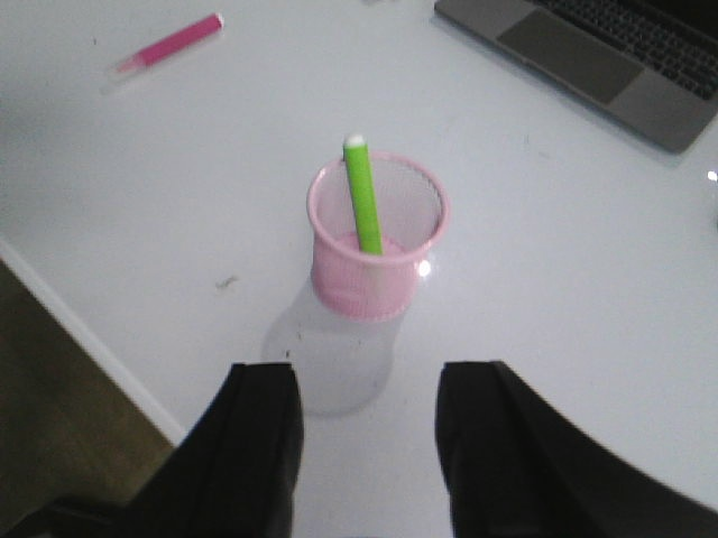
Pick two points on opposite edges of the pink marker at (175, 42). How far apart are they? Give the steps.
Actual size: about 12.5 cm
Edges: (109, 76), (222, 19)
Size in pixels = sqrt((222 - 109)^2 + (76 - 19)^2) = 127 px
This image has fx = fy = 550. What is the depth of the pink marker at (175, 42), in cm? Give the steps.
Distance from the camera = focal length * actual size / size in pixels = 550 * 12.5 / 127 = 54.1 cm
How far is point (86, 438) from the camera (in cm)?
112.8
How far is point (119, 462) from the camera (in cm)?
111.0
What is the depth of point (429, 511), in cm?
34.8
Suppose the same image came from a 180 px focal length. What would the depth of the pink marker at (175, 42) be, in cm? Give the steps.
Distance from the camera = focal length * actual size / size in pixels = 180 * 12.5 / 127 = 17.7 cm
